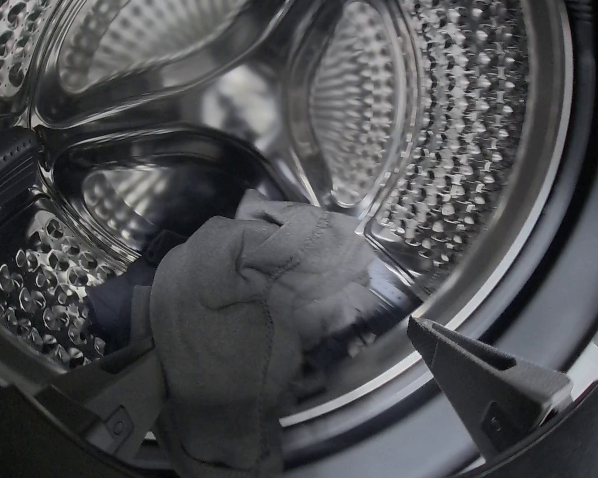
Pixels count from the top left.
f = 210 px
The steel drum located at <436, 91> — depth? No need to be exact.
It's about 8 inches away.
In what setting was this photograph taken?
Inside a washing machine or dryer drum
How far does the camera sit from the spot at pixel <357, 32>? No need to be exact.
The camera is 8 inches from the spot at pixel <357, 32>.
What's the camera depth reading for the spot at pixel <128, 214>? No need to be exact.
Roughly 9 inches.
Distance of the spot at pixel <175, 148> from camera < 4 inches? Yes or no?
No
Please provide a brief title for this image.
Grey Fabric in a Metal Drum
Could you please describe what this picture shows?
The picture shows a crumpled grey cloth item and some darker fabric within a shiny, perforated metal laundry drum, with dark gripper fingers visible in the foreground.
